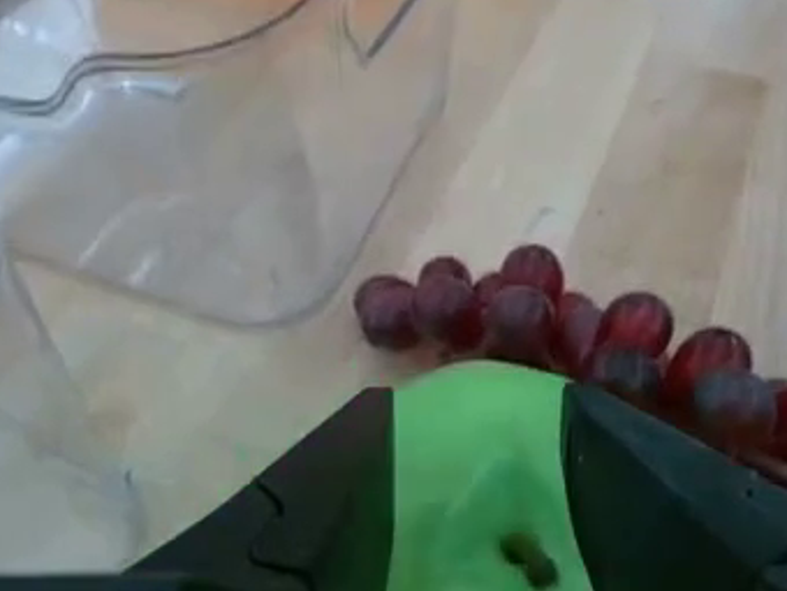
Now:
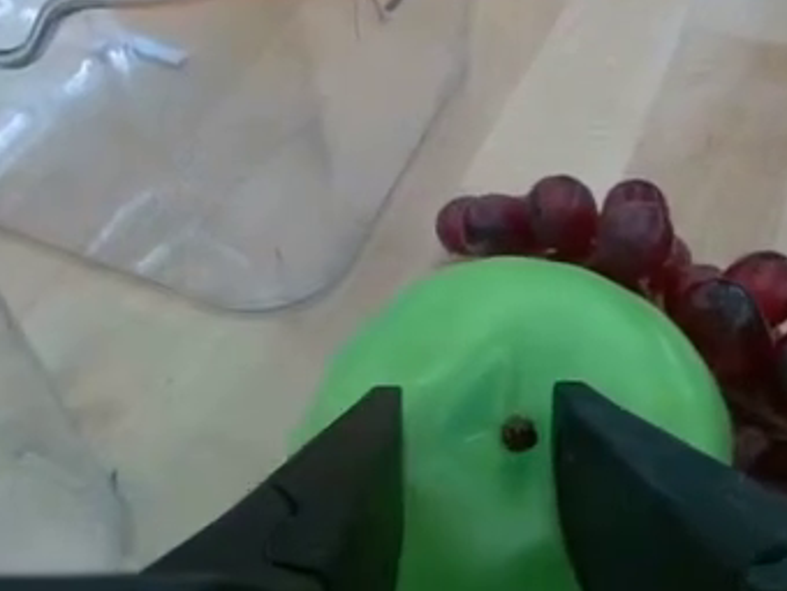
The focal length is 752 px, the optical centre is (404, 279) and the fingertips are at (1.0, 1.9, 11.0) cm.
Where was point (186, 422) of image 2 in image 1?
[192, 426]
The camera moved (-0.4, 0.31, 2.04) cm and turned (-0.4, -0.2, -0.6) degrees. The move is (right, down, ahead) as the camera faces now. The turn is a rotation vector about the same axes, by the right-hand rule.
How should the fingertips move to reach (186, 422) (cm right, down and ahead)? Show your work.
Same point in image 1: (192, 426)
Lens distortion: small
With the camera's turn undone = (192, 426) rotated by (0.4, 0.2, 0.6) degrees = (194, 418)
Parallax in x = 194 − 186 = 8 px, too small to triangulate
Depth ≈ 18.5 cm
Right of the camera = (x − centre x) × depth / focal length = (186 − 404) × 18.5 / 752 = -5.4 cm
Down from the camera = (y − centre y) × depth / focal length = (422 − 279) × 18.5 / 752 = 3.5 cm
From the fingertips = (right, down, depth) − fingertips = (-5.4, 3.5, 18.5) − (1.0, 1.9, 11.0) = (-6.4, 1.6, 7.5) cm
Between the fingers? no
